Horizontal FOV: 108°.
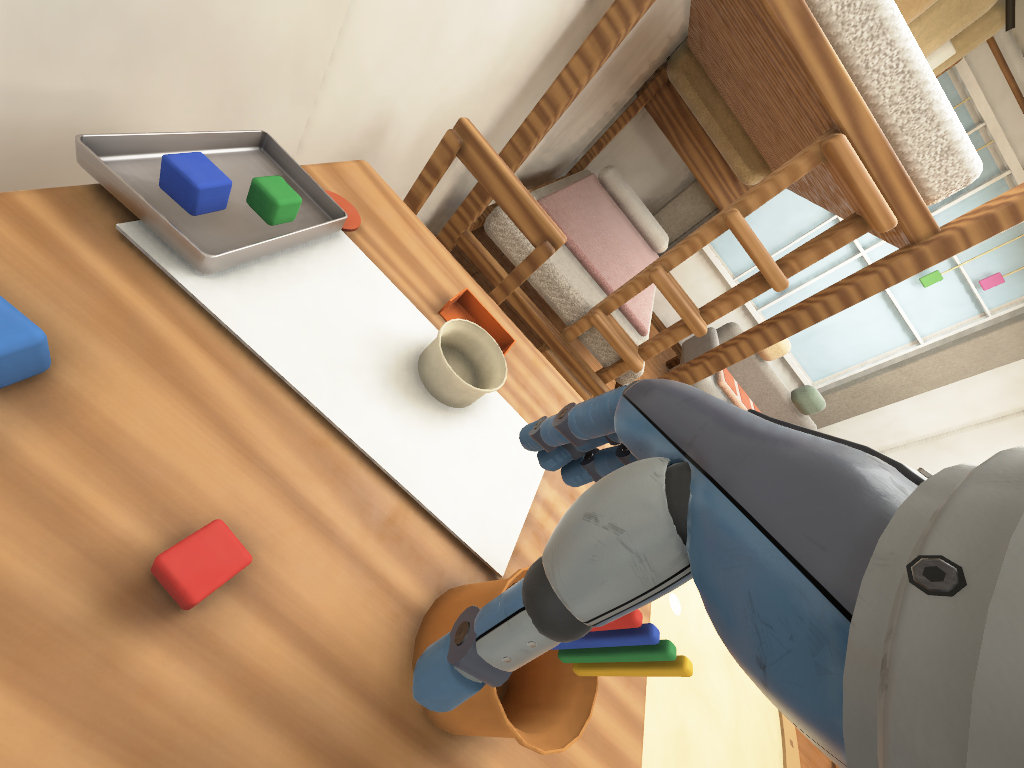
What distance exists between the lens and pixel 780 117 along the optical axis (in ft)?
5.293

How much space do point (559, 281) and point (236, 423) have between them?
1546 mm

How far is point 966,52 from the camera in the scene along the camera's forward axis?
226.0cm

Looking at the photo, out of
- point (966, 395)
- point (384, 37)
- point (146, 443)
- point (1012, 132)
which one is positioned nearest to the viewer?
point (146, 443)

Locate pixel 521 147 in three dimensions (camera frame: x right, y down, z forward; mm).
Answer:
(35, -871, 1382)

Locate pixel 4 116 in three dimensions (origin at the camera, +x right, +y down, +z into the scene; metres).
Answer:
(-0.497, -0.262, 0.368)

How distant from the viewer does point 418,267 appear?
60.9cm

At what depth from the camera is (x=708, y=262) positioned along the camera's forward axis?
11.870 ft

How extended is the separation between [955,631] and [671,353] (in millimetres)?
4389

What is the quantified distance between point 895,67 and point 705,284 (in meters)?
2.794

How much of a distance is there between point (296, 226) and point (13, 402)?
0.306 metres

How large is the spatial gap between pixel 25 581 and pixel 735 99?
10.495ft

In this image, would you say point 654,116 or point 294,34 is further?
point 654,116

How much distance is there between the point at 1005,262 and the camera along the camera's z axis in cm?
291.3

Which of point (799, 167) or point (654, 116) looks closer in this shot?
point (799, 167)

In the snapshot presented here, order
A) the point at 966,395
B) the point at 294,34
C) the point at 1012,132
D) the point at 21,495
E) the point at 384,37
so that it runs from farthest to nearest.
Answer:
the point at 966,395
the point at 1012,132
the point at 384,37
the point at 294,34
the point at 21,495

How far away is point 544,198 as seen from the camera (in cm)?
189.8

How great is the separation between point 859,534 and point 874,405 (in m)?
4.907

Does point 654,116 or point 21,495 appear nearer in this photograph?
point 21,495

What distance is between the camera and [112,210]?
0.349 metres

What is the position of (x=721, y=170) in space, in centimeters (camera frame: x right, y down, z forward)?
(165.8, -169.0, 296.9)

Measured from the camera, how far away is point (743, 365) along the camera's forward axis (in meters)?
3.446

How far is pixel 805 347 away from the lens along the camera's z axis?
3.715 metres
